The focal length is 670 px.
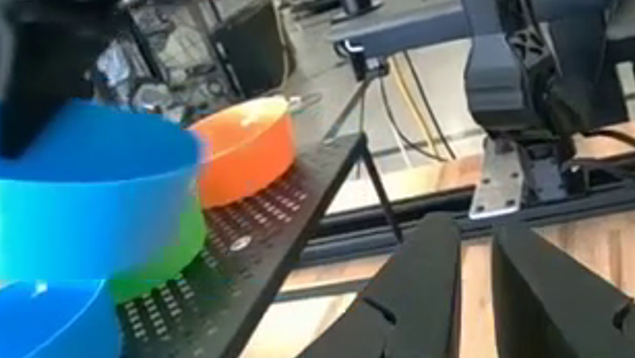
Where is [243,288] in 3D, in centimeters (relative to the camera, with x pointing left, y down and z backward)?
(4.3, 6.5, -42.0)

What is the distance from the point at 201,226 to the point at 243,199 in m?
0.06

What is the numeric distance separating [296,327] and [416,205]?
0.18 m

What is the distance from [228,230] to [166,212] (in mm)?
202

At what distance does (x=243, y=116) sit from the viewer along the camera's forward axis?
606 mm

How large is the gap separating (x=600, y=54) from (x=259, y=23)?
364.7cm

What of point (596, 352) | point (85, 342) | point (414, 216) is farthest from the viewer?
point (414, 216)

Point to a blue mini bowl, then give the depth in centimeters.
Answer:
[50,189], 27.1 centimeters

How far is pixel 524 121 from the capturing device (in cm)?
57.1

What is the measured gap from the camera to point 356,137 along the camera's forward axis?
572mm

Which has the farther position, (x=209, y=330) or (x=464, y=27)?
(x=464, y=27)

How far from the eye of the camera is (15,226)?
27.5 cm

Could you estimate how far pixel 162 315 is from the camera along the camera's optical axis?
0.43 meters

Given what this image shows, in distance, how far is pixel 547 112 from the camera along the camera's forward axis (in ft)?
1.90

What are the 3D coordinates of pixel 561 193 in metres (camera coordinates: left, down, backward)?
(-0.228, 0.014, -0.602)

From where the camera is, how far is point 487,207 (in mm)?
640

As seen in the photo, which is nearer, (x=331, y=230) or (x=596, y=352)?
(x=596, y=352)

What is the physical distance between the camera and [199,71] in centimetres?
428.6
